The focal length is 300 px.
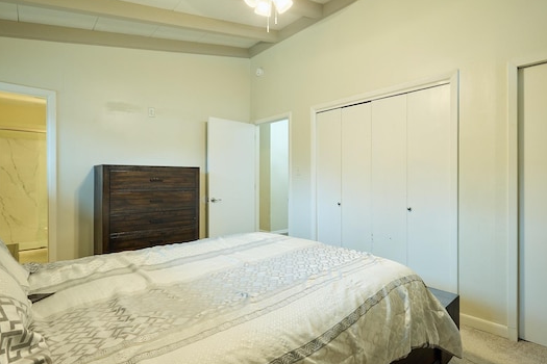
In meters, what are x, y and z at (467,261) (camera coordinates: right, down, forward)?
(1.55, 0.64, 2.28)

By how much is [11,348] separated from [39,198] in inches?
210

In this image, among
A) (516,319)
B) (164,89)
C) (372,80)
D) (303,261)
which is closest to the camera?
(303,261)

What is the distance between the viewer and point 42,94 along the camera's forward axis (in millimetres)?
3153

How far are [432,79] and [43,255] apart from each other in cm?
556

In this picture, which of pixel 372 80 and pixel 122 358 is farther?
pixel 372 80

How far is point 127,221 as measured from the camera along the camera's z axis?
3.10 m

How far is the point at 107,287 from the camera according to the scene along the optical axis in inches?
51.8

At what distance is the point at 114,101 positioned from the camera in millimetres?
3526

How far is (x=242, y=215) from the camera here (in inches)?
165

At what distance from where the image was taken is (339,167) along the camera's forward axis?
129 inches

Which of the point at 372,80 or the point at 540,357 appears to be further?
the point at 372,80

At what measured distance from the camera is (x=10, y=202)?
4805 mm

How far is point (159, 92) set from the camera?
12.4 ft

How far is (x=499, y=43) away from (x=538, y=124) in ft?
2.17

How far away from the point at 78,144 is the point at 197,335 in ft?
10.5

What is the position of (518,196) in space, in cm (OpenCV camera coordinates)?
(177, 10, 203)

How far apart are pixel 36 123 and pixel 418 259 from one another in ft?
18.8

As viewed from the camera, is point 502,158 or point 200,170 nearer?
point 502,158

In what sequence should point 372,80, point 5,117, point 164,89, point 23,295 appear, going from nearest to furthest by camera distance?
1. point 23,295
2. point 372,80
3. point 164,89
4. point 5,117

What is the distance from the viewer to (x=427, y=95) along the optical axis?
250 cm

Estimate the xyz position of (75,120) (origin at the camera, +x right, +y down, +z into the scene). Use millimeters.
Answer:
(-2126, -672, 3328)

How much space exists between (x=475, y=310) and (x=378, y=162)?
146cm
